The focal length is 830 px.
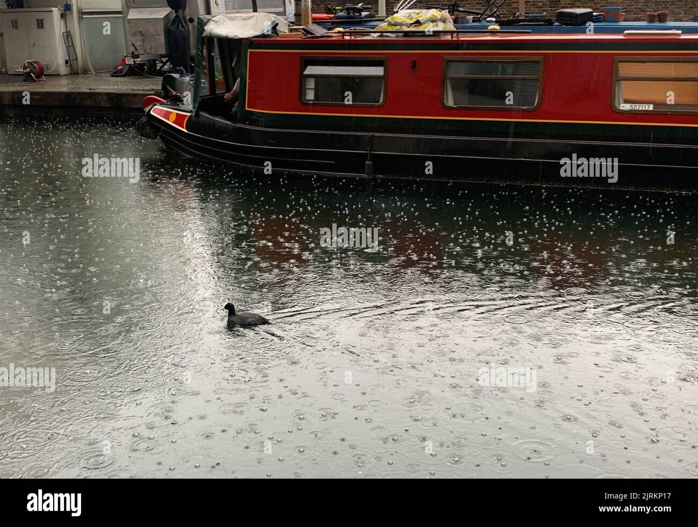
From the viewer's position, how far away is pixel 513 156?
11.6 meters

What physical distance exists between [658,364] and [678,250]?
3191 mm

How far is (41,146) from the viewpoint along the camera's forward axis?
50.9 ft

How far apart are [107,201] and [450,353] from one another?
266 inches

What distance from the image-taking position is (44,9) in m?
22.0

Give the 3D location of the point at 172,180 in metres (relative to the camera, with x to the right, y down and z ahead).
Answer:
(-2.78, -1.31, 12.99)

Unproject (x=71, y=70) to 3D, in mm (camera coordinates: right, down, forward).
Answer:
(-7643, -5327, 22781)

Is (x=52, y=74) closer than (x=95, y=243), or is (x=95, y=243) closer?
(x=95, y=243)

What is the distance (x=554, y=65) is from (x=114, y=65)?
1581cm

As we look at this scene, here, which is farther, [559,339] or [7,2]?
[7,2]

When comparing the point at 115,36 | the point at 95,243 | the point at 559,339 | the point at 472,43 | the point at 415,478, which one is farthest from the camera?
the point at 115,36

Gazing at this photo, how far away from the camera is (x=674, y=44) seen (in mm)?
10711

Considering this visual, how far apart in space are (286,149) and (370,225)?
114 inches

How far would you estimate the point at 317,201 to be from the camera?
11492 mm

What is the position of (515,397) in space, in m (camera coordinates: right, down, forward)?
(1.21, 0.97, 6.02)

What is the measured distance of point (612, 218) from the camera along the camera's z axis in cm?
1041

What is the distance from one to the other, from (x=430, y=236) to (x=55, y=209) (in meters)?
5.16

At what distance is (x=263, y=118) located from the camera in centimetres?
1275

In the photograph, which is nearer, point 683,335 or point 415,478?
point 415,478

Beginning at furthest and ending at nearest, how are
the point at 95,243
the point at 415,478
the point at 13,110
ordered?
the point at 13,110, the point at 95,243, the point at 415,478

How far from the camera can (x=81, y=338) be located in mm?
7082

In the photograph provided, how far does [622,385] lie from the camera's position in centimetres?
614

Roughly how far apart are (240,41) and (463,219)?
19.0 feet
